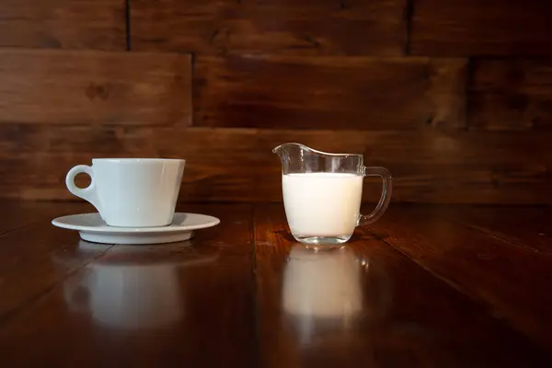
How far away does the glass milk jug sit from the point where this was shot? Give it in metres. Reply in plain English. Looks like 0.788 m.
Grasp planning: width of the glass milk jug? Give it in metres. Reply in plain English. About 0.111 m across.
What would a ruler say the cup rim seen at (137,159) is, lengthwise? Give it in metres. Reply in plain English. 0.083 m, roughly.
